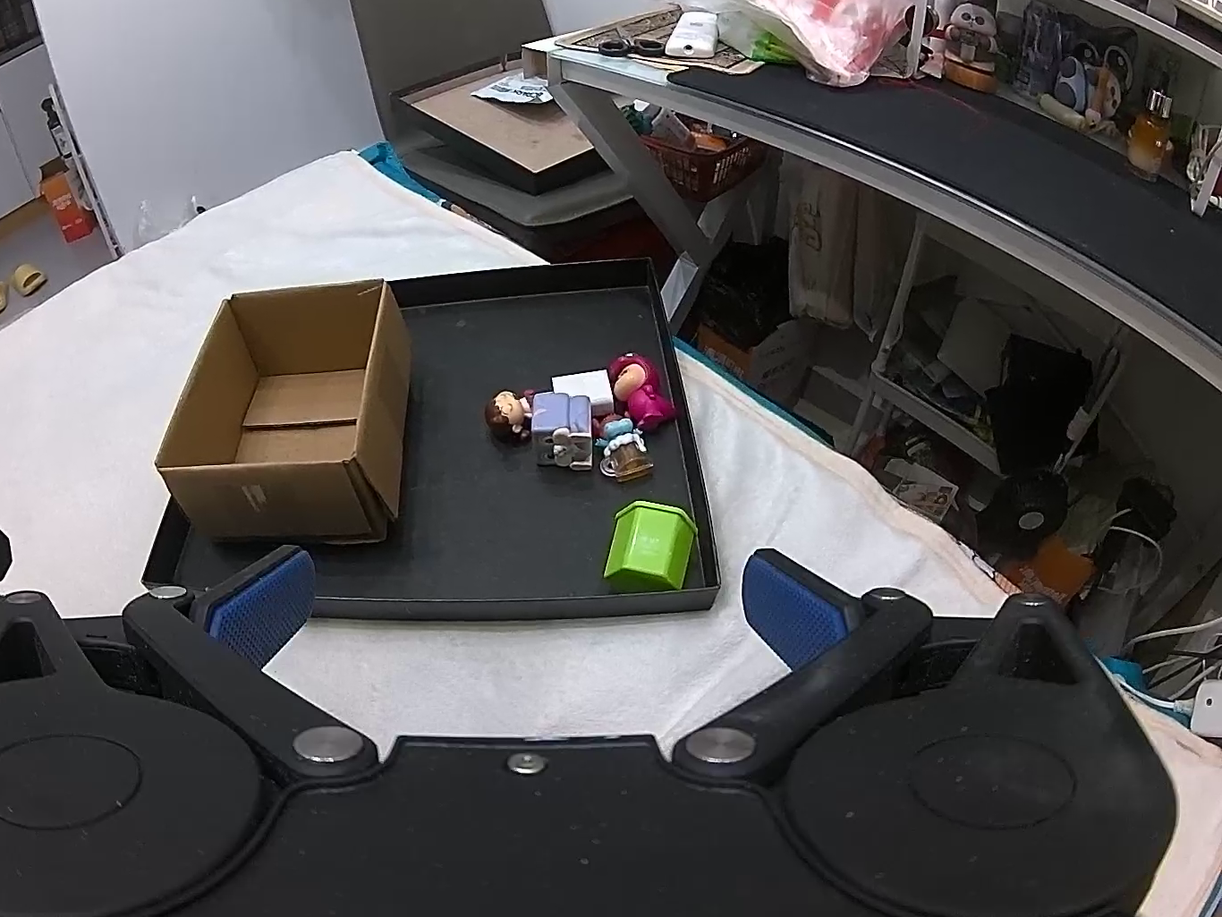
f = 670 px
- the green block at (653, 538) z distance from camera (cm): 41.1
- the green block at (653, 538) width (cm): 5.1
